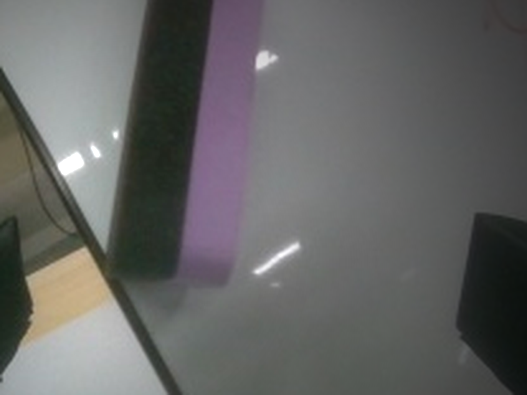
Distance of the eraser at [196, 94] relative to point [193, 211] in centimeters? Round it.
approx 3 cm
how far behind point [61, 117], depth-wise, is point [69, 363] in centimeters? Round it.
by 16 cm
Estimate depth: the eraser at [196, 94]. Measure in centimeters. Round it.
Somewhere near 13 cm.
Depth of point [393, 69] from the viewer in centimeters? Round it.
Roughly 21 cm.
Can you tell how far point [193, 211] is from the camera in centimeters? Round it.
The camera is 12 cm from point [193, 211].
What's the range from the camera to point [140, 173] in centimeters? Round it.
Estimated at 12 cm.
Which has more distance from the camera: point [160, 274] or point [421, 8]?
Point [421, 8].
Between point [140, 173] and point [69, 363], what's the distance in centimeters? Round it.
roughly 25 cm
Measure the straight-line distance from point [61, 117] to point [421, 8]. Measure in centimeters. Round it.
About 14 cm apart.
